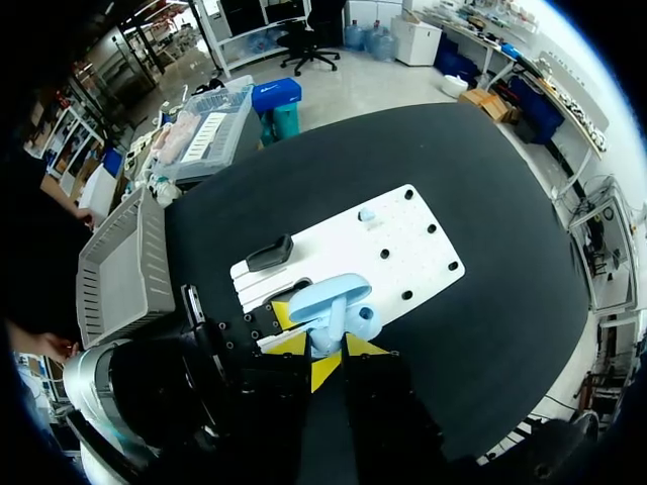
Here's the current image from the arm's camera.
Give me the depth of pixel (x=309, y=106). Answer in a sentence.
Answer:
Along the camera's viewing axis, pixel (x=309, y=106) is 1430 millimetres out.
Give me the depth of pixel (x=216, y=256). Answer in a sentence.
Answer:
Along the camera's viewing axis, pixel (x=216, y=256) is 297 millimetres out.
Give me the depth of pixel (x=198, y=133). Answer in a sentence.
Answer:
Along the camera's viewing axis, pixel (x=198, y=133) is 533 millimetres out.
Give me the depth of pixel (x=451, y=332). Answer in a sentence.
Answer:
Along the camera's viewing axis, pixel (x=451, y=332) is 242 millimetres out.
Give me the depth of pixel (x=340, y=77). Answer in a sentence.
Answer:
Along the camera's viewing axis, pixel (x=340, y=77) is 1559 millimetres out.
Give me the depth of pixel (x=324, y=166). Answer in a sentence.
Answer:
Along the camera's viewing axis, pixel (x=324, y=166) is 326 millimetres out.
